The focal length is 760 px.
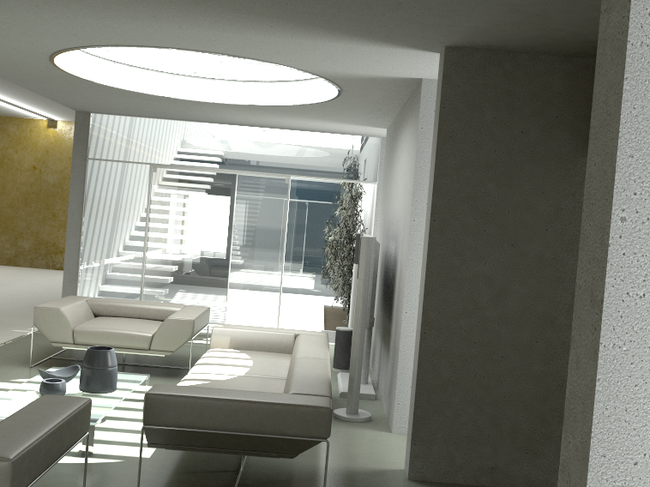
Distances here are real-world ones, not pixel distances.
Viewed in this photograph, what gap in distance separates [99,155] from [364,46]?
5743 millimetres

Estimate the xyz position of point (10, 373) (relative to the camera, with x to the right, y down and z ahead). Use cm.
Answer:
(-277, 115, 673)

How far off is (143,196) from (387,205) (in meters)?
3.45

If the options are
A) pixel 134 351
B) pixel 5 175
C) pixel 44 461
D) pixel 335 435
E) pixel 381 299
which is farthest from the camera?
pixel 5 175

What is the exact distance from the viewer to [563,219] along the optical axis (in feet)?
15.4

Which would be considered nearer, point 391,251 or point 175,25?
point 175,25

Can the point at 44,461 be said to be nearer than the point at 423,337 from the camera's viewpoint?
Yes

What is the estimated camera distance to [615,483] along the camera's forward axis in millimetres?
1774

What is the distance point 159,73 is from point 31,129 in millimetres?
10344

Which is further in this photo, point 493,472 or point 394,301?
point 394,301

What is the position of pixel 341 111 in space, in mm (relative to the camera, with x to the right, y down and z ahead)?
(172, -1353, 7808)

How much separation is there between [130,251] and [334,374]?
3421 millimetres

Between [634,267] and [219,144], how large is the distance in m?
8.29

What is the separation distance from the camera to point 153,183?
380 inches

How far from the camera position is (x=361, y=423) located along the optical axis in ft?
19.7

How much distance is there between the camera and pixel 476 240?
4.71 m

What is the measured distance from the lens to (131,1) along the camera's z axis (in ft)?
13.9

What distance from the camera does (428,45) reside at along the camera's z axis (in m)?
4.70

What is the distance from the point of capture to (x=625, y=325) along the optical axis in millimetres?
1763

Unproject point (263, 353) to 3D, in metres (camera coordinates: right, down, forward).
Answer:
(-0.51, 0.92, 6.34)

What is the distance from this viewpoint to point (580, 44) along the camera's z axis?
4354mm

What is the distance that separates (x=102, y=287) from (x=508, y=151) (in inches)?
257

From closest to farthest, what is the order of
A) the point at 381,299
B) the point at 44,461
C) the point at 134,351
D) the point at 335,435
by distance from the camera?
1. the point at 44,461
2. the point at 335,435
3. the point at 134,351
4. the point at 381,299
